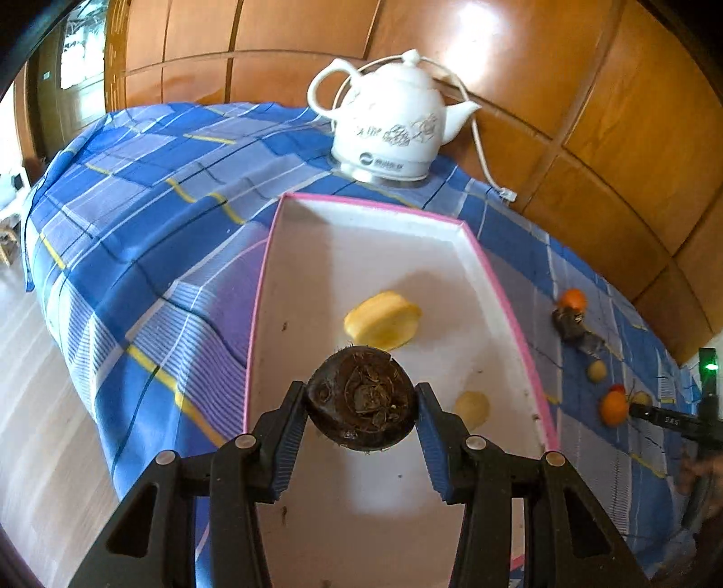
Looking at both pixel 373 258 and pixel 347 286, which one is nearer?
pixel 347 286

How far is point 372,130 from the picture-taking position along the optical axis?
11.17 inches

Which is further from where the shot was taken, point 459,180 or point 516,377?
point 459,180

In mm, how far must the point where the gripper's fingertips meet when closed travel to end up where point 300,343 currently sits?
62

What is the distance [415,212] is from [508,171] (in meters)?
0.32

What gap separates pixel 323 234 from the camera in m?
0.25

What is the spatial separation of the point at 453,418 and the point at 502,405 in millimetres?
122

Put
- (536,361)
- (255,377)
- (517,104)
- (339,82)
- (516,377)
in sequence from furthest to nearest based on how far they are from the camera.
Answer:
(339,82), (517,104), (536,361), (516,377), (255,377)

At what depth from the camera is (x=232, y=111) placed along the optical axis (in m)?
0.47

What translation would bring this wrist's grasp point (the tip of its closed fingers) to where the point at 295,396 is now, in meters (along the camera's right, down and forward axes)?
(-0.025, -0.003, -0.027)

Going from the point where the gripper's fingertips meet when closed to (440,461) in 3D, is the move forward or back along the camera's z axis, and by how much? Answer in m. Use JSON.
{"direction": "back", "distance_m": 0.059}

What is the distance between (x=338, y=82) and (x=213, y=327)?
1.829ft

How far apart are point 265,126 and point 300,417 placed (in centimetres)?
53.1

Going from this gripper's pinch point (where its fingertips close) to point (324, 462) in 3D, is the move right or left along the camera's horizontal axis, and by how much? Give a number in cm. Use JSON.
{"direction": "left", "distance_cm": 1.9}

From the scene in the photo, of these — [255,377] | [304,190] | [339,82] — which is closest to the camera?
[255,377]

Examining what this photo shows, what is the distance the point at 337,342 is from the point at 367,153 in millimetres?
258

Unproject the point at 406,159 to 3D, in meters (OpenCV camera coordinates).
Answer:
(0.060, -0.199, 0.311)

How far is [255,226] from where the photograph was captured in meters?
0.23

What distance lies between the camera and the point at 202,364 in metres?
0.14

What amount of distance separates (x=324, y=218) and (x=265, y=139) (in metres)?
0.22

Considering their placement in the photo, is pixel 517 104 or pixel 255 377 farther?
pixel 517 104

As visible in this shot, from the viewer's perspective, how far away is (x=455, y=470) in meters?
0.07

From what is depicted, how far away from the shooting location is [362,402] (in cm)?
10.0

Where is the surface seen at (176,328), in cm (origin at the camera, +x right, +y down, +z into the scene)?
(-12.6, 0.9, 16.1)

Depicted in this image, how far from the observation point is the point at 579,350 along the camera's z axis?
257mm

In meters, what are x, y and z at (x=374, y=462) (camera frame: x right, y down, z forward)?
(0.008, 0.083, 0.142)

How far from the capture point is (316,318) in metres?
0.19
